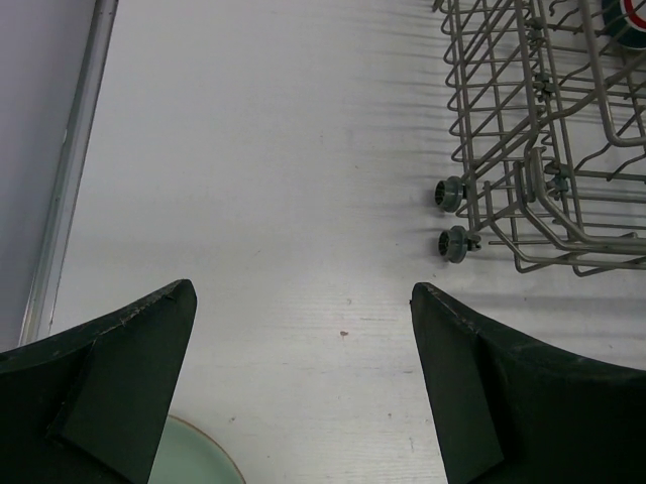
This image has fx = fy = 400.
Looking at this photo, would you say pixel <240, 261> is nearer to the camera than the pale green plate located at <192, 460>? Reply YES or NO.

NO

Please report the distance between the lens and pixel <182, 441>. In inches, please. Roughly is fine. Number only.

12

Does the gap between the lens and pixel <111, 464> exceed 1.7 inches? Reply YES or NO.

YES

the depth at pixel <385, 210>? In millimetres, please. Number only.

399

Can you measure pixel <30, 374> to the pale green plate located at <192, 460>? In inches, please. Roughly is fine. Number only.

11

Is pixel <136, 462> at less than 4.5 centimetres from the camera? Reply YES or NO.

NO

